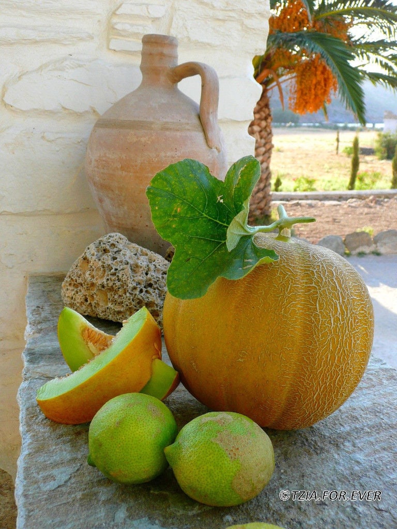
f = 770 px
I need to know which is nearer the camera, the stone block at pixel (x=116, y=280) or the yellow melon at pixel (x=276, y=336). Measured from the camera, the closer of the stone block at pixel (x=116, y=280) and the yellow melon at pixel (x=276, y=336) is the yellow melon.
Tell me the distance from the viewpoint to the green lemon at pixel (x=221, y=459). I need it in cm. Measured from the camera, the green lemon at pixel (x=221, y=459) is 55.2 cm away.
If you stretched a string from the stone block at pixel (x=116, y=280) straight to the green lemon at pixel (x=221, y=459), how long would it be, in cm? From the stone block at pixel (x=116, y=280) to the green lemon at pixel (x=221, y=459) it is 35.1 cm.
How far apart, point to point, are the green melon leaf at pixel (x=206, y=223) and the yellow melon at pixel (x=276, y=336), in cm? The 3D distance between the green melon leaf at pixel (x=206, y=223) and the yellow melon at pixel (x=276, y=336) comes to 10.9 cm.
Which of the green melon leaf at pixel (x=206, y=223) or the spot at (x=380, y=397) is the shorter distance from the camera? Comparing the green melon leaf at pixel (x=206, y=223) and the spot at (x=380, y=397), the smaller distance from the camera belongs to the green melon leaf at pixel (x=206, y=223).
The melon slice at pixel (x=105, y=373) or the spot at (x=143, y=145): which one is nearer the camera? Looking at the melon slice at pixel (x=105, y=373) and the spot at (x=143, y=145), what sits nearer the lens is the melon slice at pixel (x=105, y=373).
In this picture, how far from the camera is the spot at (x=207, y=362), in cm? The spot at (x=207, y=362) has a depth from the camera of 64.0 cm.
